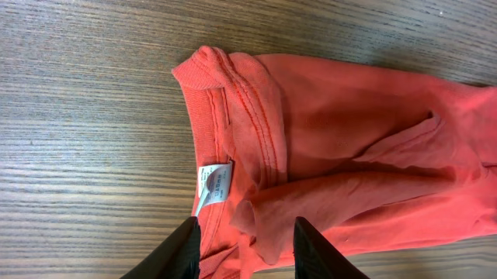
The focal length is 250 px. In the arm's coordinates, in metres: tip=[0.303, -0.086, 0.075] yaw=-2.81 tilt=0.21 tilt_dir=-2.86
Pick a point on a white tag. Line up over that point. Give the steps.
White tag: pixel (214, 173)
Spot straight below the gripper: (222, 137)
Gap right in the picture ≈ -0.007 m
Gap up in the picture ≈ -0.025 m
Picture right, in the arm's axes = (cos(yaw), sin(yaw)) = (cos(-2.81), sin(-2.81)) = (-0.946, -0.326)
Picture up, in the arm's axes = (-sin(yaw), cos(yaw)) = (0.326, -0.946)
Move = gap right × picture right + gap up × picture up = -0.007 × (-0.946, -0.326) + (-0.025) × (0.326, -0.946) = (-0.002, 0.026) m
New position = tip + move = (0.303, -0.086) + (-0.002, 0.026) = (0.301, -0.060) m
Length of the move = √((-0.002)² + 0.026²) = 0.026 m
Lined up before the move (within 0.02 m)? 0.026 ≥ 0.02, so no
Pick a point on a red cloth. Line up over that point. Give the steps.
Red cloth: pixel (358, 142)
Spot straight below the gripper: (222, 137)
Gap right in the picture ≈ 0.102 m
Gap up in the picture ≈ -0.013 m
Picture right, in the arm's axes = (cos(yaw), sin(yaw)) = (cos(-2.81), sin(-2.81)) = (-0.946, -0.326)
Picture up, in the arm's axes = (-sin(yaw), cos(yaw)) = (0.326, -0.946)
Move = gap right × picture right + gap up × picture up = 0.102 × (-0.946, -0.326) + (-0.013) × (0.326, -0.946) = (-0.101, -0.021) m
New position = tip + move = (0.303, -0.086) + (-0.101, -0.021) = (0.202, -0.107) m
Length of the move = √((-0.101)² + (-0.021)²) = 0.103 m
Lined up before the move (within 0.02 m)? 0.103 ≥ 0.02, so no
